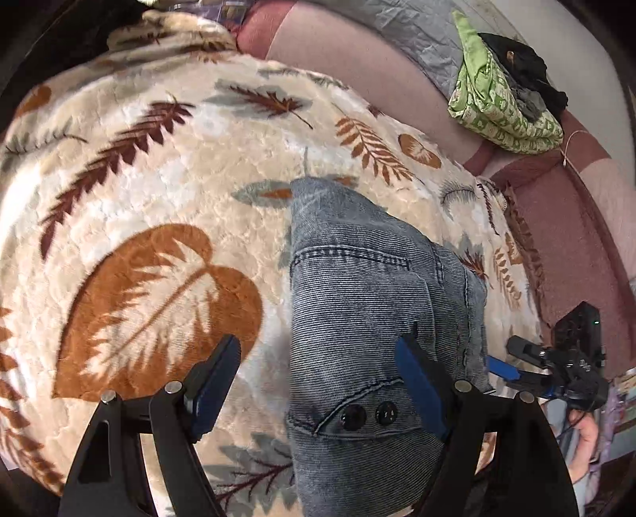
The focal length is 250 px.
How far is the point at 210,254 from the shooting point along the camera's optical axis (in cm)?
15.4

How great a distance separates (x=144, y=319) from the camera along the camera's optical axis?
0.374 ft

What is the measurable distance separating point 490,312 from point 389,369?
0.28m

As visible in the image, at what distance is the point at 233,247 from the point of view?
16.4cm

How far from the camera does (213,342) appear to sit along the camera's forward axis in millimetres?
130

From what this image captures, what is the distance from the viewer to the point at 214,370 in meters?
0.08

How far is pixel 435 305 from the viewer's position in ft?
0.50

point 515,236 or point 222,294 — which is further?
point 515,236

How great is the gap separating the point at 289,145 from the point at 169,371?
0.784 ft

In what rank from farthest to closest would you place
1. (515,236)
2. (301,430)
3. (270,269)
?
(515,236) > (270,269) > (301,430)

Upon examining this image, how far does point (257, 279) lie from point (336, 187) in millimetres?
93

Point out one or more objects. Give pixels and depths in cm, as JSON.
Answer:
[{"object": "jeans", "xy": [357, 302], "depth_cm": 13.6}, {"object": "plush leaf-print blanket", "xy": [158, 191], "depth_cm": 15.2}, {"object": "pink mattress", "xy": [357, 68], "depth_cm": 39.8}]

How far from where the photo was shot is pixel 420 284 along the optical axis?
15.5cm

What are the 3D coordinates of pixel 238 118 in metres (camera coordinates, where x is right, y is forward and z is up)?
(-0.088, 0.224, 0.174)

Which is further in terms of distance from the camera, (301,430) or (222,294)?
(222,294)

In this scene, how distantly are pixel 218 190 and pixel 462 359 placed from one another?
0.24 meters

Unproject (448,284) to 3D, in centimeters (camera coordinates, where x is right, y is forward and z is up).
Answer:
(11.2, 18.6, -0.9)

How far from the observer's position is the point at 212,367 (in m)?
0.08
